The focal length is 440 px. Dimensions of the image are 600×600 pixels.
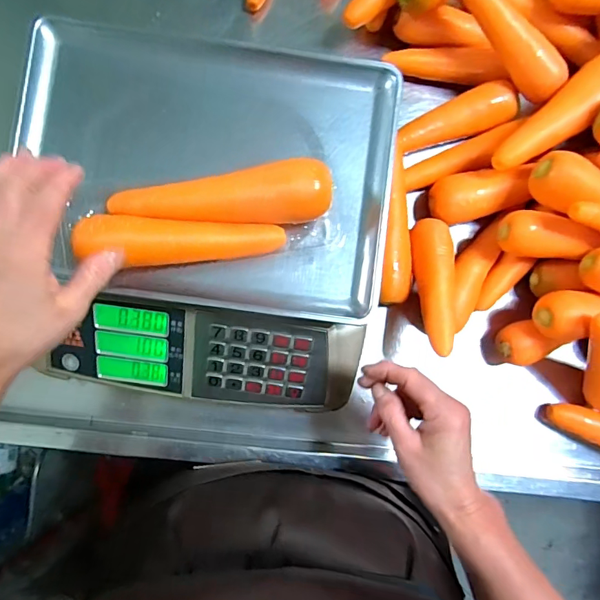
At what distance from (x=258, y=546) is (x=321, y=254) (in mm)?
245

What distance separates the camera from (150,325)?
43.3cm

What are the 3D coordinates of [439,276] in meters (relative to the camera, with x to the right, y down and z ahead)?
(0.143, -0.023, 0.454)

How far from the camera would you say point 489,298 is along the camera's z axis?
50.0 centimetres

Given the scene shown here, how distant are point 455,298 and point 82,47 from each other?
0.437m

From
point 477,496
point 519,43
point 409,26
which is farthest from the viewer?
point 409,26

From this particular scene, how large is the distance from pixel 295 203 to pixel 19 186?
19.9cm

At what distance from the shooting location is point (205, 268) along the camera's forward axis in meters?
0.385

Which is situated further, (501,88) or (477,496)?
(501,88)

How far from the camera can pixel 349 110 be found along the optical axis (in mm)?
427

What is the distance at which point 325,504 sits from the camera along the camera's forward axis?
0.349 meters

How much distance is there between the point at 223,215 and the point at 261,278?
6.6cm

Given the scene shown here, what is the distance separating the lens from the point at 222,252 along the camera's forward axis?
0.375 metres

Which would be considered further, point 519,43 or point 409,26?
point 409,26

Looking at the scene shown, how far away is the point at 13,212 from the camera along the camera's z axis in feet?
0.918

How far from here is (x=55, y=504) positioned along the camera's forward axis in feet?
2.998

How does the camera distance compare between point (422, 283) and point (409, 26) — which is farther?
point (409, 26)

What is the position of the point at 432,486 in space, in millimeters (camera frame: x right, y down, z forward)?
(105, 149, 348)

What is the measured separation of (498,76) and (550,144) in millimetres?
111

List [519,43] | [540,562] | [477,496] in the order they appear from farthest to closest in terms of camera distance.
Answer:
[540,562] > [519,43] > [477,496]

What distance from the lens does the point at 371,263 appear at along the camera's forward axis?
0.398m

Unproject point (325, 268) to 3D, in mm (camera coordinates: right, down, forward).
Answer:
(23, -28, 407)

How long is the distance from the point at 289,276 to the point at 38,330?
0.206 metres
